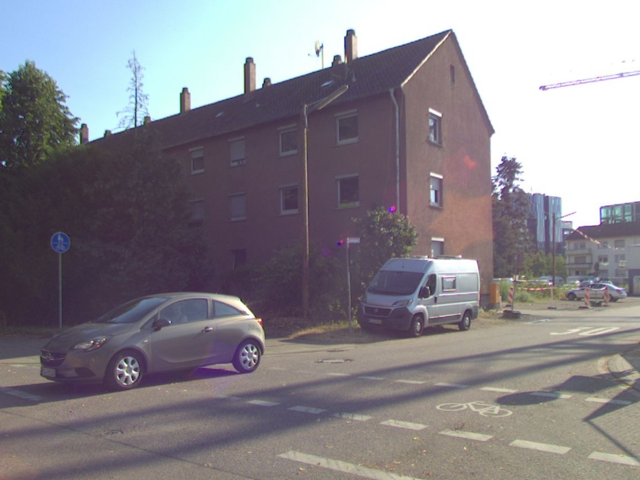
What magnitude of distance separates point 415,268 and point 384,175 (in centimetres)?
659

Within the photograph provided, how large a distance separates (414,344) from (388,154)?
1062 cm

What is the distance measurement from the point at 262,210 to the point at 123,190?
32.4ft

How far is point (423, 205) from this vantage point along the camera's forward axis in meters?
25.3

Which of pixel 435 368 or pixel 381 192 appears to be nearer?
pixel 435 368

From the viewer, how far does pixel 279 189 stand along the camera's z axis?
28.5 metres

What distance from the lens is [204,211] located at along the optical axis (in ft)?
103

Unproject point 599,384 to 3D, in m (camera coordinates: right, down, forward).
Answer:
(4.10, 2.09, 8.92)

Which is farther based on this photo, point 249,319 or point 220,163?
point 220,163

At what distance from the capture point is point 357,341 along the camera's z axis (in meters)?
16.9

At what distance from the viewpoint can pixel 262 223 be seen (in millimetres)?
28954

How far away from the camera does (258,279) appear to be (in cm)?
2345

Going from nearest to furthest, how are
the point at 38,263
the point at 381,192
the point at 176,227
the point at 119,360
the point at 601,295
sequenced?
1. the point at 119,360
2. the point at 38,263
3. the point at 176,227
4. the point at 381,192
5. the point at 601,295

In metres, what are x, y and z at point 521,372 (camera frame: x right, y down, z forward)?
(3.38, 2.17, 10.06)

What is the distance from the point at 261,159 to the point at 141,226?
10312mm

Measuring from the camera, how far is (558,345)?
15.0 meters

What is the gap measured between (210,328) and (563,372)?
19.6ft

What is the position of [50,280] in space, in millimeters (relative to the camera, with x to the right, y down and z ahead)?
(-9424, 1370, 19929)

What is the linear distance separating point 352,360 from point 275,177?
57.6 feet

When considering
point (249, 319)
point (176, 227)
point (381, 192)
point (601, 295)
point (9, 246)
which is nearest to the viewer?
point (249, 319)

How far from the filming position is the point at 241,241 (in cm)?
2977

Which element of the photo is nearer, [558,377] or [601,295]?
[558,377]

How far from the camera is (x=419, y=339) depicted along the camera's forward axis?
1789 centimetres
